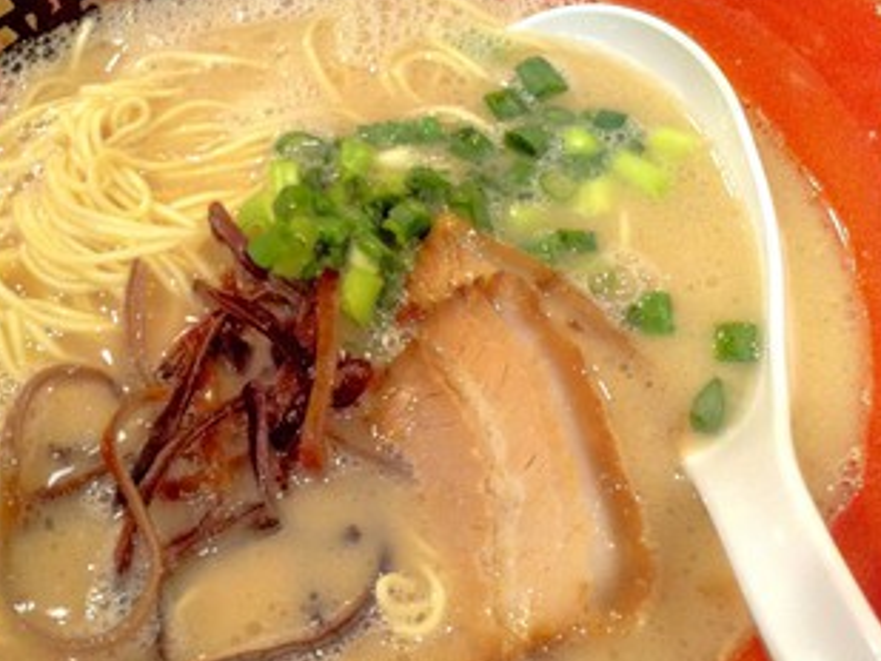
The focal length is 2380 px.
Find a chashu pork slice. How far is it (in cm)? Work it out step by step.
Location: (511, 477)
Endpoints: (471, 283), (551, 642)
Size in the image = sqrt((551 - 471)^2 + (642 - 283)^2) = 368 px
Real size: about 7.0 cm
Distance from the camera = focal length * real size / size in the image = 2380 * 7.0 / 368 = 45.3 cm
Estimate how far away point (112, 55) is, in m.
0.536
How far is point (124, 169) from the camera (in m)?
0.520
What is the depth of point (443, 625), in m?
0.441
